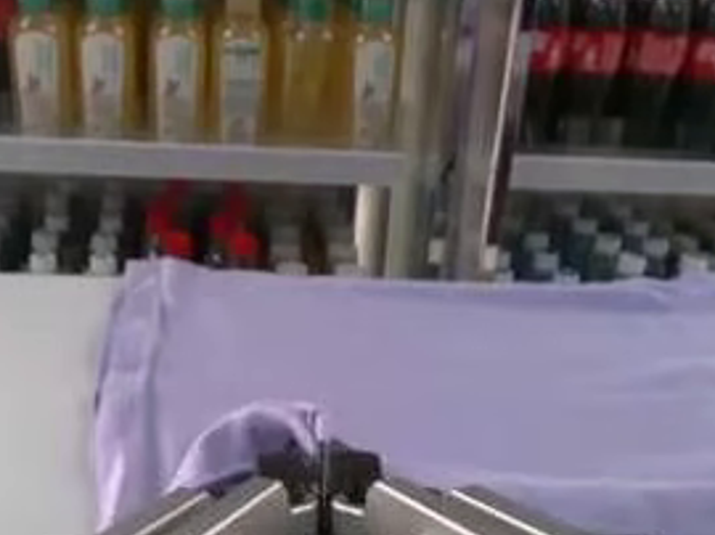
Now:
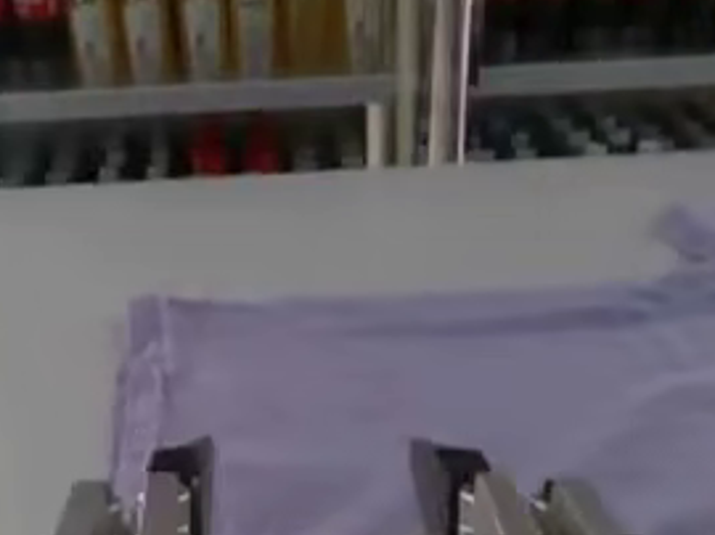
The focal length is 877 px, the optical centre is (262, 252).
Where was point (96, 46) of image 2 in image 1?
[42, 83]
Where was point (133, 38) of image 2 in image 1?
[89, 78]
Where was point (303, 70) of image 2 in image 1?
[294, 137]
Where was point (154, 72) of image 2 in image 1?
[112, 123]
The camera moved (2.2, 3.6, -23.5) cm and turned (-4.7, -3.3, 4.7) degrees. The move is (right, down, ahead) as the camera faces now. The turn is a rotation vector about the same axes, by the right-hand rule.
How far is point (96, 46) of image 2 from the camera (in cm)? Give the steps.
Match in image 1: (42, 83)
Lens distortion: small
With the camera's turn undone = (42, 83) rotated by (4.7, 3.3, -4.7) degrees = (75, 27)
Shift in x = 75 - 96 = -21 px
Pixels from centre = 75 - 262 = -187 px
Depth = (focal length · move right - pixels from centre · move ahead) / shift = (877 · 2.2 - (-187) · (-23.5)) / (-21) = (1929.4 - 4394.5) / (-21) = -2465.1 / (-21) = 117.4 cm
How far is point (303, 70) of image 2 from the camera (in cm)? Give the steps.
Match in image 1: (294, 137)
Lens distortion: small
With the camera's turn undone = (294, 137) rotated by (4.7, 3.3, -4.7) degrees = (333, 58)
Shift in x = 333 - 303 = 30 px
Pixels from centre = 333 - 262 = 71 px
Depth = (focal length · move right - pixels from centre · move ahead) / shift = (877 · 2.2 - 71 · (-23.5)) / 30 = (1929.4 - (-1668.5)) / 30 = 3597.9 / 30 = 119.9 cm
